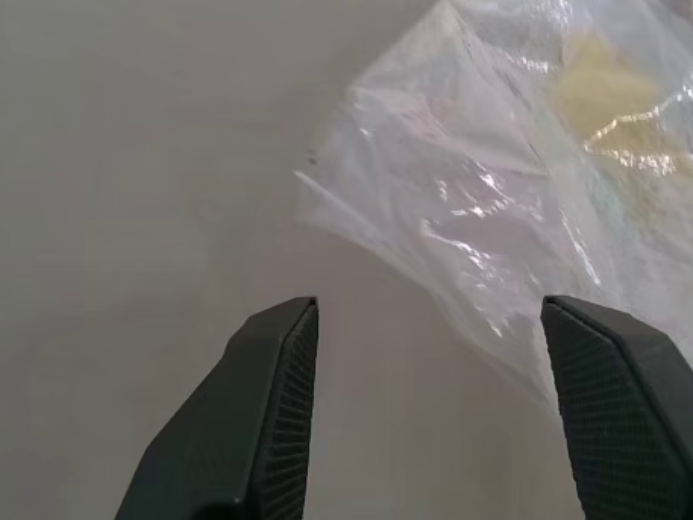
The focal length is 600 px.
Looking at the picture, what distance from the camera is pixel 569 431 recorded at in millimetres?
89

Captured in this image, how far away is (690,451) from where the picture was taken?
5.8 cm

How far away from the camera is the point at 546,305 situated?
0.311ft

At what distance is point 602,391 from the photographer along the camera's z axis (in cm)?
7.6

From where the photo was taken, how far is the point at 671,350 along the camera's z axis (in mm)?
72

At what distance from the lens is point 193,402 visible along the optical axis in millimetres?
70
